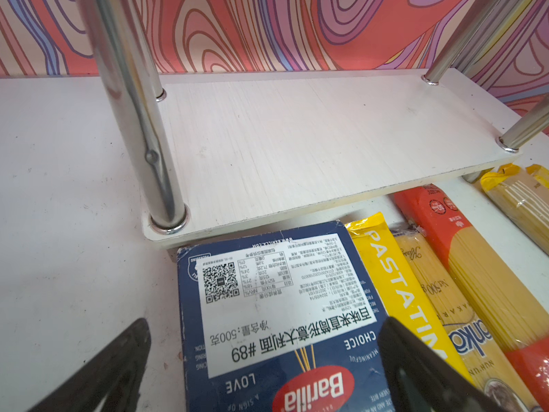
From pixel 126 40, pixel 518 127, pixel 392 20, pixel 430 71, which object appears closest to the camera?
pixel 126 40

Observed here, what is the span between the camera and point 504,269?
0.914ft

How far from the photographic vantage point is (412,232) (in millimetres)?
285

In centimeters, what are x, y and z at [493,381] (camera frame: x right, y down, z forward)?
(18.7, 14.1, 21.0)

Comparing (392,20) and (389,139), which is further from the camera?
(392,20)

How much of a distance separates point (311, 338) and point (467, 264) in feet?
0.748

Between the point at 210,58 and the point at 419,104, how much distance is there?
384mm

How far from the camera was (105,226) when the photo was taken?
235 mm

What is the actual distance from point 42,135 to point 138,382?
0.350 m

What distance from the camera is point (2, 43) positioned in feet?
1.046

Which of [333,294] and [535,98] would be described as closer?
[333,294]

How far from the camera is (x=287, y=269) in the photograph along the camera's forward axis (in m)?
0.169

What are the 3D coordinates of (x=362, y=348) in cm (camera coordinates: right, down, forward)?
(5.7, 8.7, 15.5)

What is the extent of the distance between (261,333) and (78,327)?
0.164 meters

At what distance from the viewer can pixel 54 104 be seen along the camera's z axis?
0.315 meters

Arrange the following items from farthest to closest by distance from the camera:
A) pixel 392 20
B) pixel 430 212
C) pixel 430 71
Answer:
pixel 392 20 > pixel 430 71 > pixel 430 212

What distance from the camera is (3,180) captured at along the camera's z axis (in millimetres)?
239

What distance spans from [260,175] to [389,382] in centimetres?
17.5

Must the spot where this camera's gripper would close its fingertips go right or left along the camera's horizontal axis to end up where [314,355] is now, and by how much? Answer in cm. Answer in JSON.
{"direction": "right", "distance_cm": 2.9}

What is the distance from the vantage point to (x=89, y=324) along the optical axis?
188 mm

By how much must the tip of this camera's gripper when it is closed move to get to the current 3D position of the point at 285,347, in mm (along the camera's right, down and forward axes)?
(11, 33, 47)

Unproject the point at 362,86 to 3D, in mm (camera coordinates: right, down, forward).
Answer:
(137, -177, 369)

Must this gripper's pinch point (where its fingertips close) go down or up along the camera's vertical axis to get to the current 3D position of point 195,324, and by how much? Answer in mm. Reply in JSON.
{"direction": "down", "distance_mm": 19}

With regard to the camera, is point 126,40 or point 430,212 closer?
point 126,40

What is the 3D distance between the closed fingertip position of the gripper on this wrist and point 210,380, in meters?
0.062

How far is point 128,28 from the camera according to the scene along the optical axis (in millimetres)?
85

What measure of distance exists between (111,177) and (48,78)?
0.771 ft
